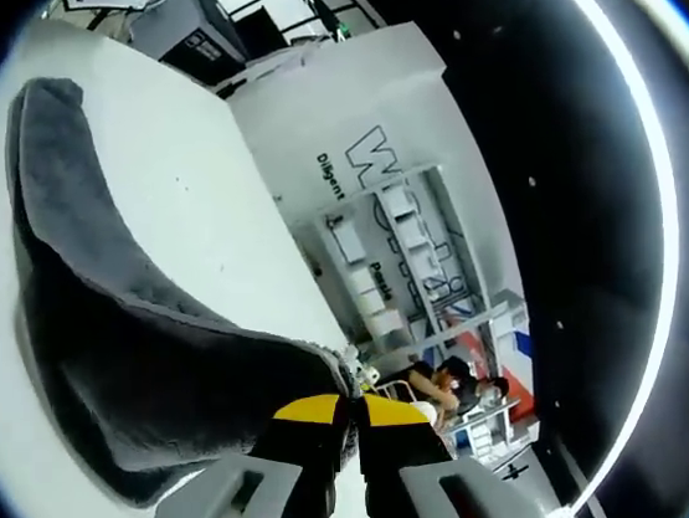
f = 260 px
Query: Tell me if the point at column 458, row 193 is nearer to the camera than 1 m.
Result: No.
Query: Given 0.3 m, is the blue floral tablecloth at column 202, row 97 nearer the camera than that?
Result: No blue floral tablecloth in view, so I can't say.
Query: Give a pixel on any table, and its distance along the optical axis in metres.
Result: column 207, row 200, 0.57 m
